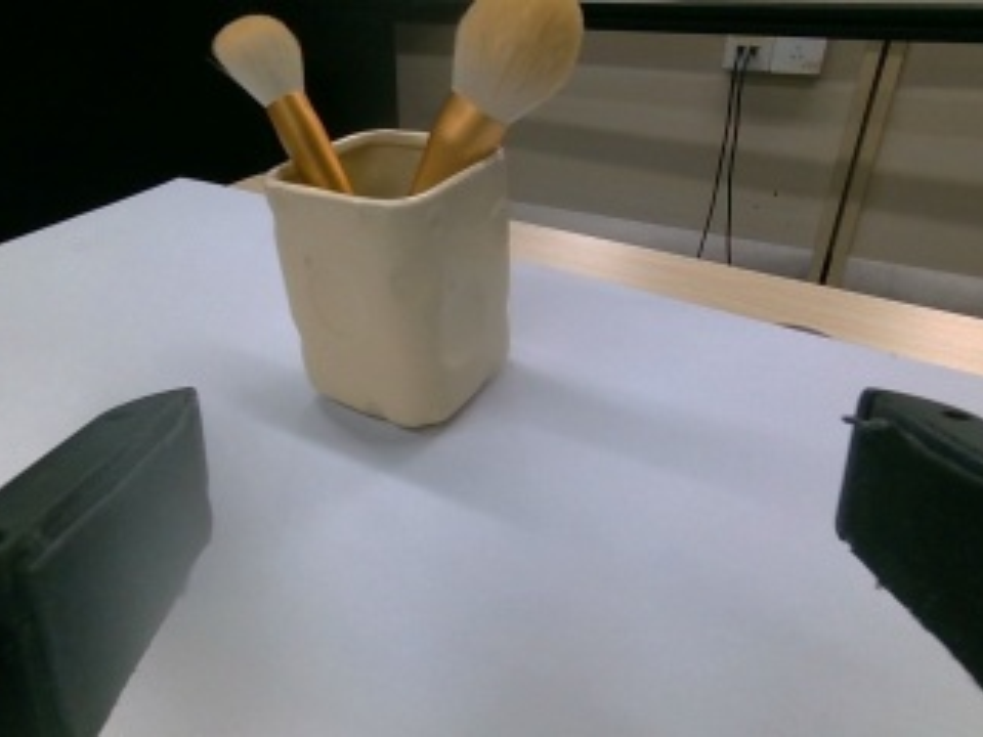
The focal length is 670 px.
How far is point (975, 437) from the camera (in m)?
0.074
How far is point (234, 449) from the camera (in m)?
0.297
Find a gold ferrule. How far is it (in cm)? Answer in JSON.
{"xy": [302, 136], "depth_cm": 26.7}
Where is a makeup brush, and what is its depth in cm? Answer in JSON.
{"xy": [259, 50], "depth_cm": 25.3}
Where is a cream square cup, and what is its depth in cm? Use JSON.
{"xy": [394, 259], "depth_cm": 24.7}
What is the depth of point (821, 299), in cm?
41.5
